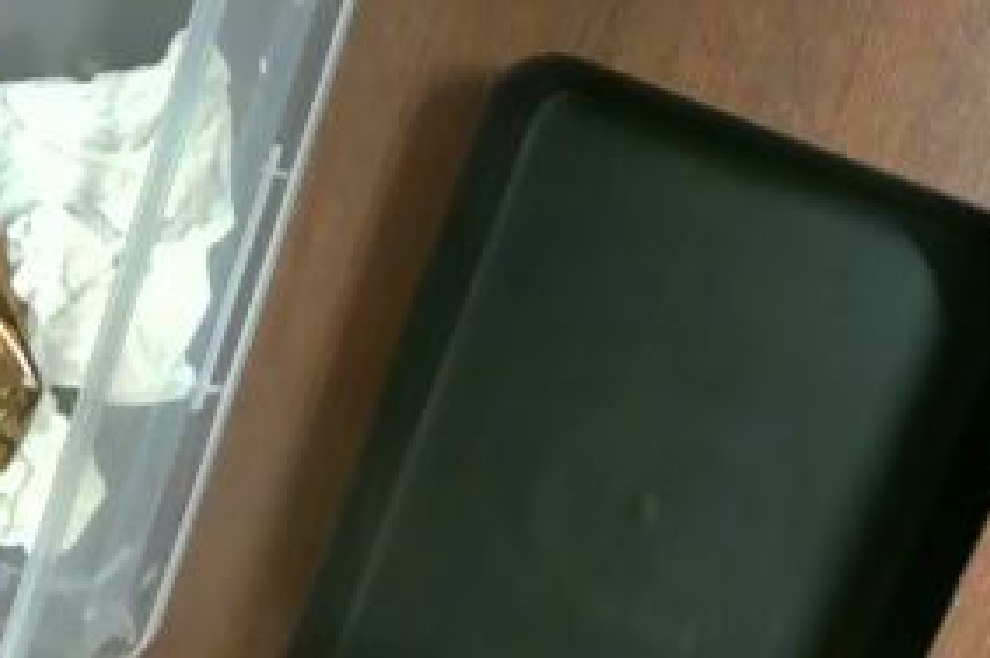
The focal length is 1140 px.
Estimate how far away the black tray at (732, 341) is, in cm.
38.5
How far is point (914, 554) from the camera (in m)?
0.37
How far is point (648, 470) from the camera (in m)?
0.39
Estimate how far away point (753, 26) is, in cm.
38.3
